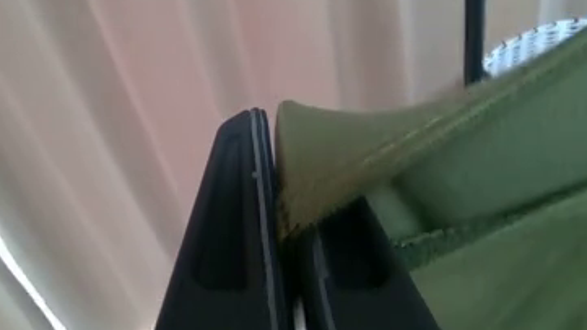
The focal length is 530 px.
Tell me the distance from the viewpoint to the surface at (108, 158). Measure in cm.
73.4 centimeters
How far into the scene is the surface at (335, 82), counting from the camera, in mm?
913 millimeters
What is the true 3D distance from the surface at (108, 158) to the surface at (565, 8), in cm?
98.9 centimeters
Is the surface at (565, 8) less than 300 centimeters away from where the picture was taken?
yes
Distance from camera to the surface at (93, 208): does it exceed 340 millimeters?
yes
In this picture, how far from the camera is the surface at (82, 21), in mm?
634 millimeters
